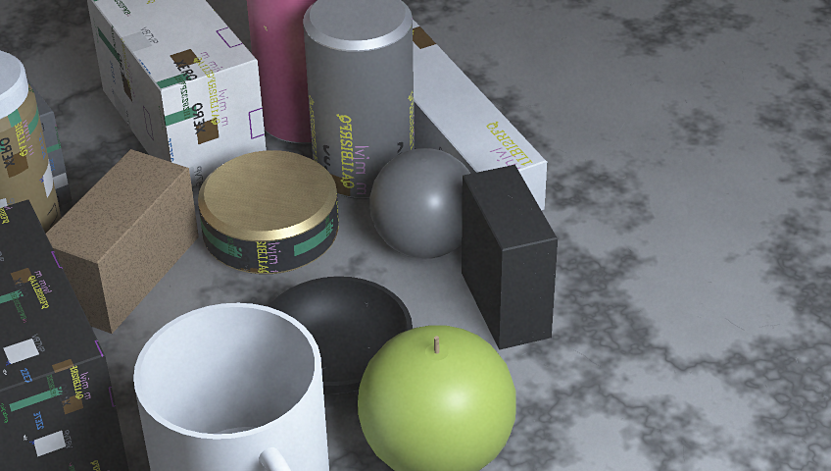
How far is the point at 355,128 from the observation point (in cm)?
95.6

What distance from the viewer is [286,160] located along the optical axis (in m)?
0.973

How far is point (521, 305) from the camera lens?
0.877m

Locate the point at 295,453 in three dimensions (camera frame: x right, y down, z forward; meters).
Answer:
(-0.058, 0.105, 0.753)

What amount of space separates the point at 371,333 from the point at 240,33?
0.331 m

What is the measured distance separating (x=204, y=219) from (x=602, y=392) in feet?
0.857

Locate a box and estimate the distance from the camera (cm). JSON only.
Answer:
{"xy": [508, 256], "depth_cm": 84.9}

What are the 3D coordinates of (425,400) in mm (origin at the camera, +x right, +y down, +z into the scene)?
(5, 82, 775)

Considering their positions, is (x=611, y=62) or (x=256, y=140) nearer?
(x=256, y=140)

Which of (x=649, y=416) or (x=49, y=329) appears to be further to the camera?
(x=649, y=416)

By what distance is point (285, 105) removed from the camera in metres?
1.017

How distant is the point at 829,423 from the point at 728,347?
7.4 centimetres

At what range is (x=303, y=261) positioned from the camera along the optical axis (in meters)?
0.943

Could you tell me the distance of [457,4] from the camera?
45.92 inches

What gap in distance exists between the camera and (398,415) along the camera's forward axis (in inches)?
30.67

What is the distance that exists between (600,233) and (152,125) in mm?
294

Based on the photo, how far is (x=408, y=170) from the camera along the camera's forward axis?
3.010 ft

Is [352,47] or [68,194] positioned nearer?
[352,47]
